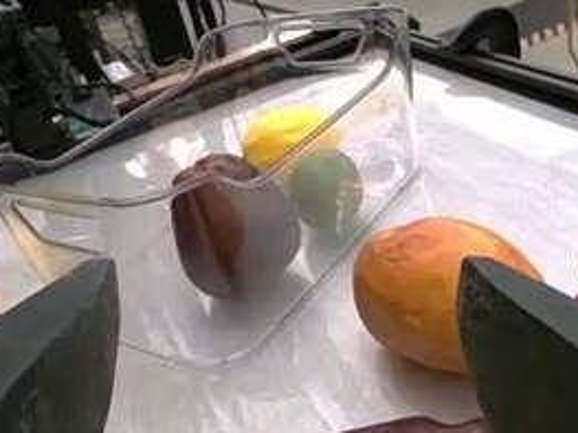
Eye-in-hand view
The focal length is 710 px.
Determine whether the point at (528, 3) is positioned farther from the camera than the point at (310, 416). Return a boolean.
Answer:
true
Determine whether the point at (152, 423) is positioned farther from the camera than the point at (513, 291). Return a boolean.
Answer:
true
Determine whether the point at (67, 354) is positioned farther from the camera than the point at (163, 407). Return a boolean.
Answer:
false
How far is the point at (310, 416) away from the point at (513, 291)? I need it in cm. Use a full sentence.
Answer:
The point at (513, 291) lies at a distance from the point at (310, 416) of about 23.9 centimeters.
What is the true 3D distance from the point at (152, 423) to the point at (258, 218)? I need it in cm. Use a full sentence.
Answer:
Taking depth into account, the point at (152, 423) and the point at (258, 218) are 10.9 centimeters apart.
